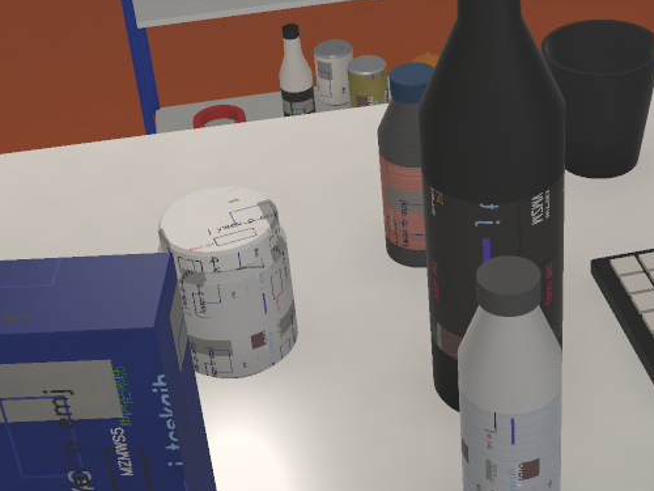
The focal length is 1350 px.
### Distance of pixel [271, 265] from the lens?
The camera is 78.9 cm from pixel [271, 265].

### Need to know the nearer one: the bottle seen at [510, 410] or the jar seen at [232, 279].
That's the bottle.

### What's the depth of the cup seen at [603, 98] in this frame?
91.9 cm, roughly.

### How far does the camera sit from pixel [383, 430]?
Approximately 77.9 cm.

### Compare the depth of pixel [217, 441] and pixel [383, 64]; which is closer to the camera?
Looks like pixel [217, 441].

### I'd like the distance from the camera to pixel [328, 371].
It's about 82.5 cm away.

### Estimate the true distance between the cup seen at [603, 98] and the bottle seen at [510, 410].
Close to 34.3 cm.

